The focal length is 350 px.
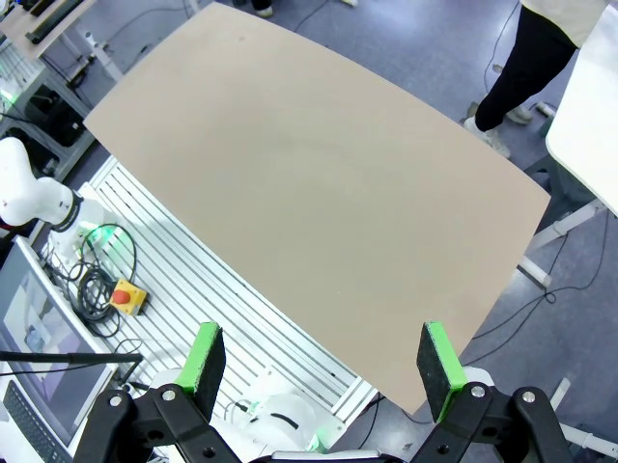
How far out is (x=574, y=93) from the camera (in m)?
0.78

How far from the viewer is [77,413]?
0.74 metres

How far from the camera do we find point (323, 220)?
0.74 meters

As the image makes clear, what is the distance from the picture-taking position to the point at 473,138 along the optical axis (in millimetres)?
761

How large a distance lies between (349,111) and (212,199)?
384mm

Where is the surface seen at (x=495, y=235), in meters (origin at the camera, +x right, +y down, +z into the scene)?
(0.405, -0.004, 0.694)

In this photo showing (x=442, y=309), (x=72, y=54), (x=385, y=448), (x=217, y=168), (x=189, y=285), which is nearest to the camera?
(x=442, y=309)

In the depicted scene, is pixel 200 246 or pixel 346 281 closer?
pixel 346 281

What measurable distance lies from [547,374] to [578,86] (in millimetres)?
1326

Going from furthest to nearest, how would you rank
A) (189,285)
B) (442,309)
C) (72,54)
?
(72,54) → (189,285) → (442,309)

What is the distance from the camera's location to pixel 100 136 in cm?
86.4

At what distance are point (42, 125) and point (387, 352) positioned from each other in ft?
7.19

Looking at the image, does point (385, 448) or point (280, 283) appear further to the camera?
point (385, 448)

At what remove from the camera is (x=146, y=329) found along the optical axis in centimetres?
84.9

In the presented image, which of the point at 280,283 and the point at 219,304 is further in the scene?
the point at 219,304

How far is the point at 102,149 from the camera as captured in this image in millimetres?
1930

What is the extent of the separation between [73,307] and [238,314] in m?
0.53

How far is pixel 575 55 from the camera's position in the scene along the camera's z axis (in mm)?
1832

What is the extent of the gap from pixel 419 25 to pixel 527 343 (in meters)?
2.07

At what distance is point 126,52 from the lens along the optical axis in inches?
85.83

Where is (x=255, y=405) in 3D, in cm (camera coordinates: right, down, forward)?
(-12.9, 38.9, 74.1)

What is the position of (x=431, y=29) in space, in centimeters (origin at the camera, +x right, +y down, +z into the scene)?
(81.3, -141.1, 197.7)

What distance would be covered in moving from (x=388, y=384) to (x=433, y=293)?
20.3 cm
